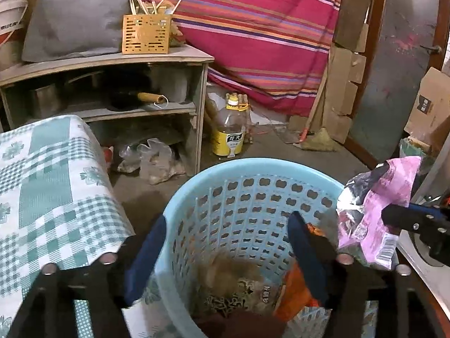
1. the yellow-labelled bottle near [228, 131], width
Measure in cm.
I'd estimate 15.1 centimeters.
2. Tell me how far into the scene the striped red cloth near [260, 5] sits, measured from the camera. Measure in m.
0.897 meters from the camera.
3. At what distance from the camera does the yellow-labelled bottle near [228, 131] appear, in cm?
Roughly 104.0 centimeters.
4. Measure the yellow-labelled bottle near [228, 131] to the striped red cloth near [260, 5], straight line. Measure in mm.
About 684 millimeters, straight-line.
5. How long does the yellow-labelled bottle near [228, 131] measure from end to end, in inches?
About 12.0 inches.
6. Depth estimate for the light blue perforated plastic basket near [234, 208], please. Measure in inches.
About 11.5 inches from the camera.
